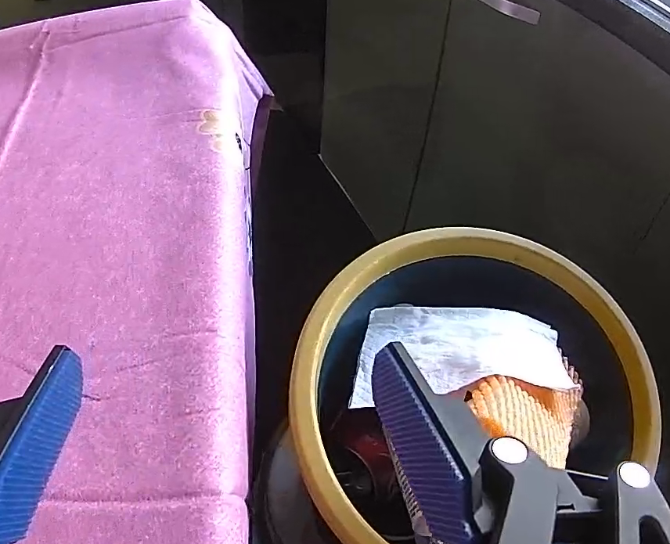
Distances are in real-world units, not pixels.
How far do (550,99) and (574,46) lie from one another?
78 millimetres

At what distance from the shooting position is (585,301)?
30.0cm

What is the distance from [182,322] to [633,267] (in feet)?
1.591

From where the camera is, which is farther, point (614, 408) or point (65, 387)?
point (614, 408)

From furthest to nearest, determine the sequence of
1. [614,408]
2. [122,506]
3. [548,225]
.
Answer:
[548,225] > [614,408] > [122,506]

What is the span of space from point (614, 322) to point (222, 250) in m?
0.257

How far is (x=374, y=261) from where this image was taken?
292 millimetres

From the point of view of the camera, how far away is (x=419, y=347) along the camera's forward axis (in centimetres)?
27.7

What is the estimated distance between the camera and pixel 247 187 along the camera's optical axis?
295 mm

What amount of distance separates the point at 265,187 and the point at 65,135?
926 millimetres

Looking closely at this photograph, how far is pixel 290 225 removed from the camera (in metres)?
1.116

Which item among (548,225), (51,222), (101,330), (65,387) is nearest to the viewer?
(65,387)

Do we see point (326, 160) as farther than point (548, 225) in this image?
Yes

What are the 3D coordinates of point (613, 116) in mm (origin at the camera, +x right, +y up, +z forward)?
(306, 151, 432)

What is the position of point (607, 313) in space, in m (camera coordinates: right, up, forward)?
(0.188, -0.031, 0.289)

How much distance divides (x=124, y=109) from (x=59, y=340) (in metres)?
0.186

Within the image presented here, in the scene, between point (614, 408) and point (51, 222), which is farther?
point (614, 408)

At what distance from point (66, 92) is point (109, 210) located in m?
0.152

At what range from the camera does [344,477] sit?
30.9cm

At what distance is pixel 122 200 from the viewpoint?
242 millimetres

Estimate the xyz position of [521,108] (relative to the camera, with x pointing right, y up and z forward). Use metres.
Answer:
(0.248, 0.198, 0.560)

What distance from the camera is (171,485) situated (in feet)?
0.511

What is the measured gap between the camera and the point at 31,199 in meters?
0.235
